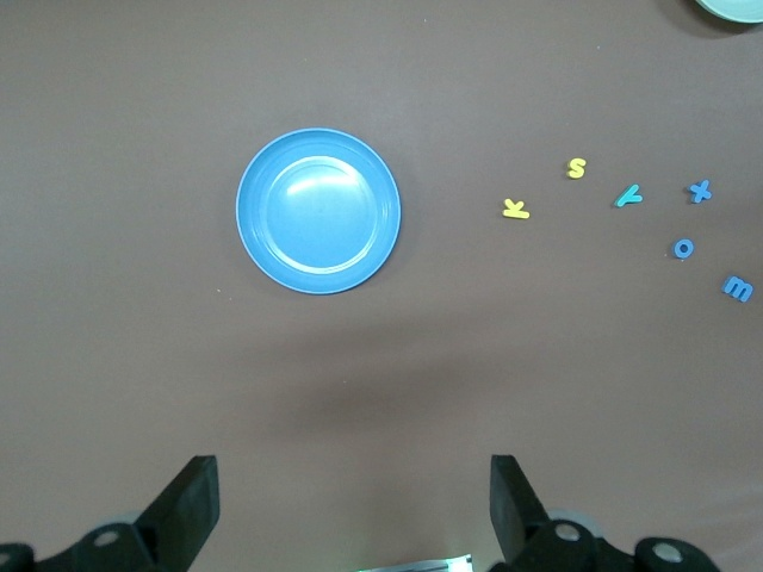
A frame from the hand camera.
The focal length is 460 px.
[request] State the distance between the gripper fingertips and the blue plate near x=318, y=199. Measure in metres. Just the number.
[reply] 0.45
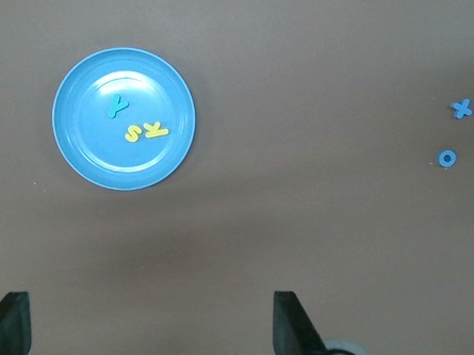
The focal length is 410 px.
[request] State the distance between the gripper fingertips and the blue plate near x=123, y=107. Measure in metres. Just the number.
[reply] 0.44
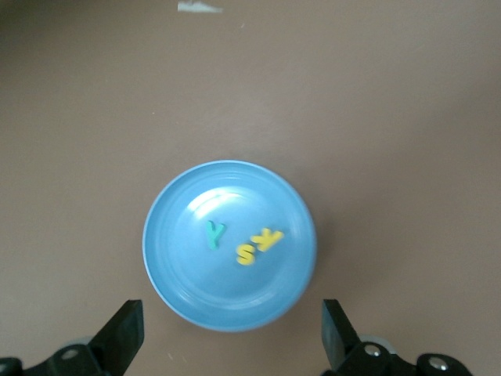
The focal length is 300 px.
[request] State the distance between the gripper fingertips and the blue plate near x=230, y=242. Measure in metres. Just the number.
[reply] 0.20
